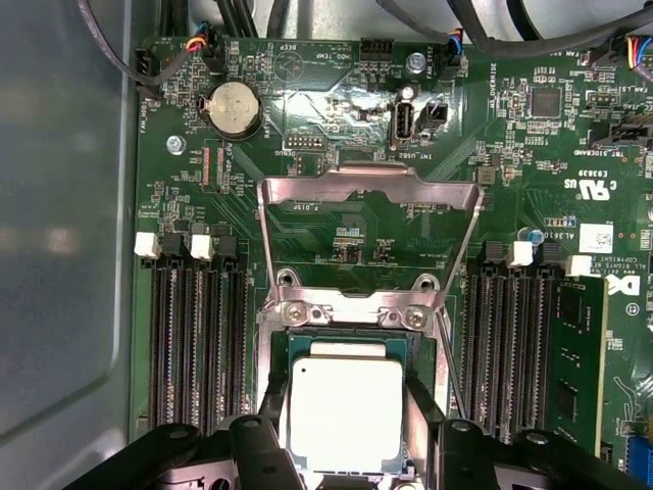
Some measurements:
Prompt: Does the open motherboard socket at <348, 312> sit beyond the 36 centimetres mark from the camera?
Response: Nope

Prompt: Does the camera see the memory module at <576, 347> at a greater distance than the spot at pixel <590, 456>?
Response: Yep

